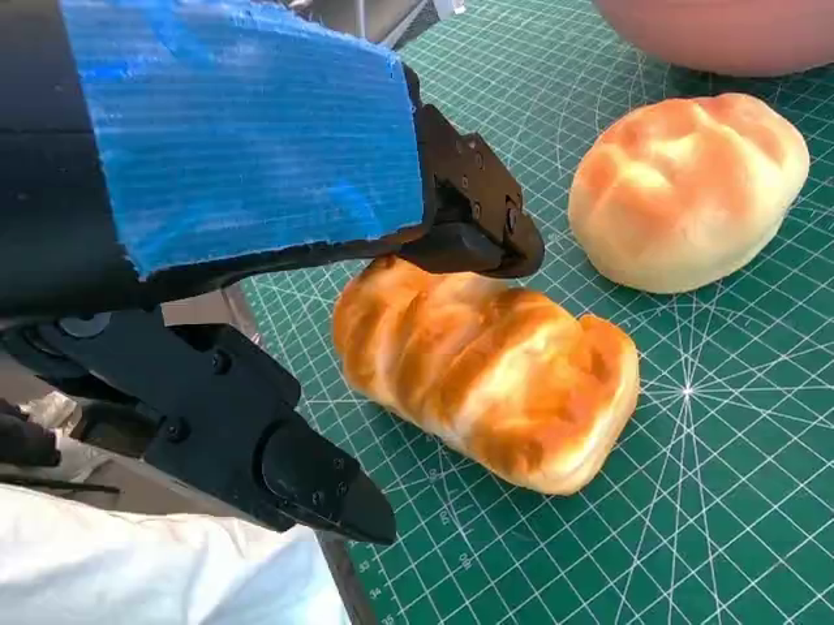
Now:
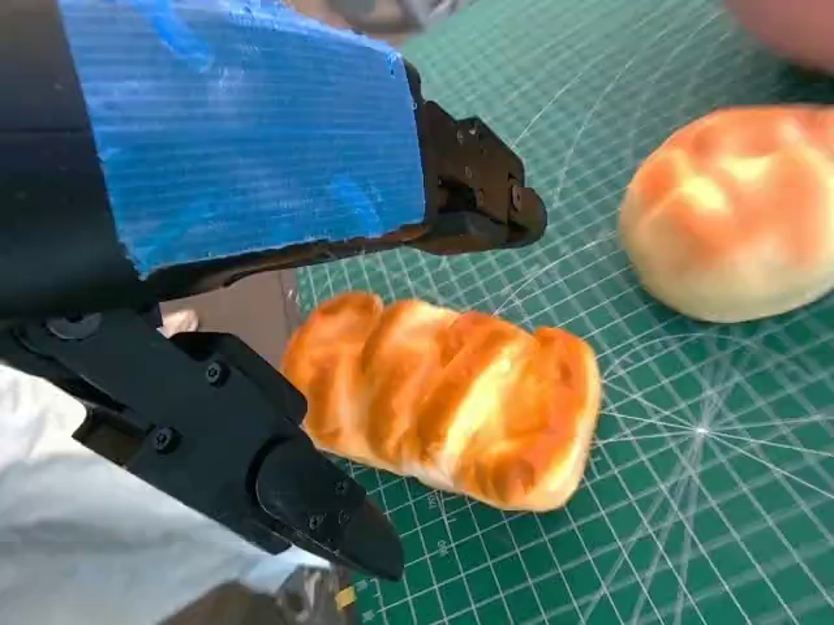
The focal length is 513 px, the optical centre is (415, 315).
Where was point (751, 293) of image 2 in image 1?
[702, 257]
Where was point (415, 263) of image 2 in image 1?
hidden
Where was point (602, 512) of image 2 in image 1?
[615, 487]
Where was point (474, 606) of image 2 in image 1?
[513, 611]
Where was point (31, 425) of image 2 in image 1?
out of view
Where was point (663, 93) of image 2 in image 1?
[577, 109]
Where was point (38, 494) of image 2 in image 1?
out of view
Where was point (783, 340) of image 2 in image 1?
[738, 296]
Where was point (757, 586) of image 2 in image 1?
[774, 520]
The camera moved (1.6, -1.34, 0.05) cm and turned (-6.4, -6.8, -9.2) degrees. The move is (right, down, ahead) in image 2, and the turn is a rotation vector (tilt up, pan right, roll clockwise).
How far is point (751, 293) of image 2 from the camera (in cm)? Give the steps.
Match in image 1: (702, 257)
Lens distortion: small
With the camera's turn undone = (702, 257) rotated by (6.4, 6.8, 9.2) degrees = (804, 248)
Disparity in x = 804 - 751 = 53 px
Pixels from centre = 804 - 415 = 389 px
Depth = (focal length * move right - pixels from centre * move ahead) / disparity = (513 * 1.6 - 389 * 0.05) / 53 = (820.8 - 19.45) / 53 = 801.35 / 53 = 15.1 cm
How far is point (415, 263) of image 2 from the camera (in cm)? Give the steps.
Match in image 1: hidden, so can't triangulate
Depth by eye: about 25.2 cm
